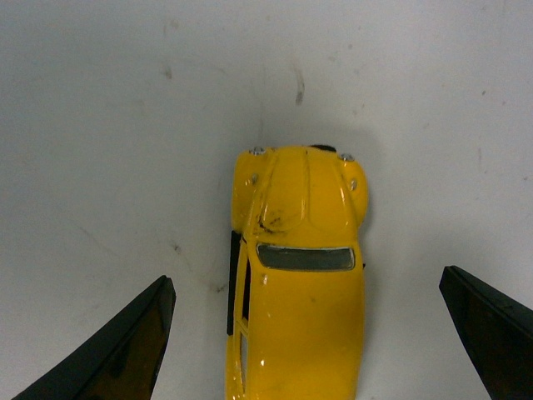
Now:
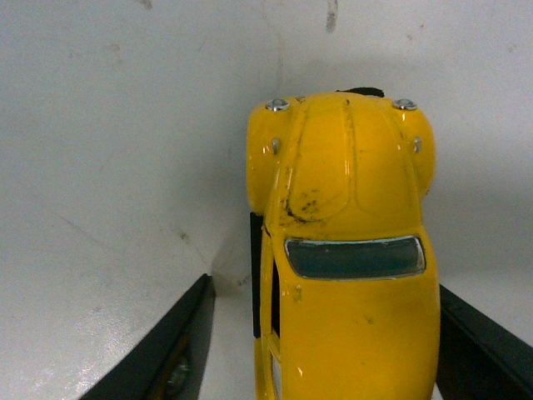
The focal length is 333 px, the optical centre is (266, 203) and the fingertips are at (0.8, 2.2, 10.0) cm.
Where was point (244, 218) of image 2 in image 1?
[226, 236]
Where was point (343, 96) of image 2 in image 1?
[305, 148]
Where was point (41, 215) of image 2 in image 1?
[62, 224]
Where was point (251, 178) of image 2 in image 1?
[234, 204]
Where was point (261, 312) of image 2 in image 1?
[234, 306]
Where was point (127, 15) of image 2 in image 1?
[153, 82]
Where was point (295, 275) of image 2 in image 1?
[262, 267]
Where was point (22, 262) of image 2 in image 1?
[39, 262]
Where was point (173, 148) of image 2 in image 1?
[175, 180]
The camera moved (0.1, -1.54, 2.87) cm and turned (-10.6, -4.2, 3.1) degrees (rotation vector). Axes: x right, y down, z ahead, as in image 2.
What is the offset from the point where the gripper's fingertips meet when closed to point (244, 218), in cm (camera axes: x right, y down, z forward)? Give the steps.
Match in image 1: (226, 236)
Lens distortion: small
Corrected for the turn = (226, 236) rotated by (10.6, 4.2, -3.1) degrees = (251, 176)
Disparity in y = 176 - 218 = -42 px
Pixels from centre = 176 - 203 = -27 px
Depth = (focal length * move down - pixels from centre * move ahead) / disparity = (333 * (-1.54) - (-27) * 2.87) / (-42) = (-512.82 - (-77.49)) / (-42) = -435.33 / (-42) = 10.4 cm
Right of the camera = (x - centre x) * depth / focal length = (244 - 266) * 10.4 / 333 = -0.7 cm
Down from the camera = (y - centre y) * depth / focal length = (218 - 203) * 10.4 / 333 = 0.5 cm
Offset = (right, down, depth) - fingertips = (-0.7, 0.5, 10.4) - (0.8, 2.2, 10.0) = (-1.5, -1.7, 0.4) cm
Is that point where the fingertips would close? maybe
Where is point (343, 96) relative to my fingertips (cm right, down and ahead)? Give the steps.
Match in image 1: (305, 148)
Lens distortion: small
Corrected for the turn = (305, 148) rotated by (10.6, 4.2, -3.1) degrees = (328, 78)
Disparity in y = 78 - 96 = -18 px
Pixels from centre = 78 - 203 = -125 px
Depth = (focal length * move down - pixels from centre * move ahead) / disparity = (333 * (-1.54) - (-125) * 2.87) / (-18) = (-512.82 - (-358.75)) / (-18) = -154.07 / (-18) = 8.6 cm
Right of the camera = (x - centre x) * depth / focal length = (343 - 266) * 8.6 / 333 = 2.0 cm
Down from the camera = (y - centre y) * depth / focal length = (96 - 203) * 8.6 / 333 = -2.8 cm
Offset = (right, down, depth) - fingertips = (2.0, -2.8, 8.6) - (0.8, 2.2, 10.0) = (1.2, -5.0, -1.4) cm
Is that point where the fingertips would close? no
